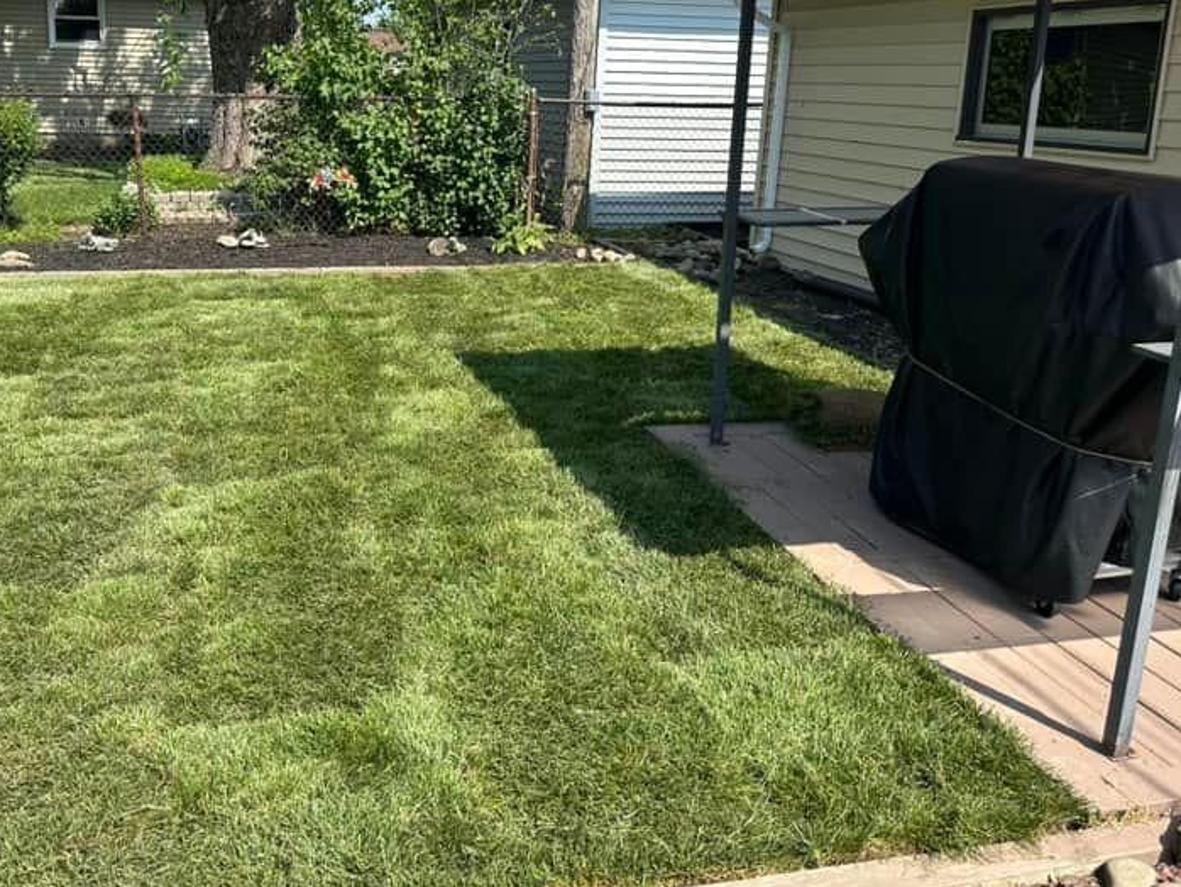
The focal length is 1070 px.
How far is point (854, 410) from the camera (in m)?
5.098
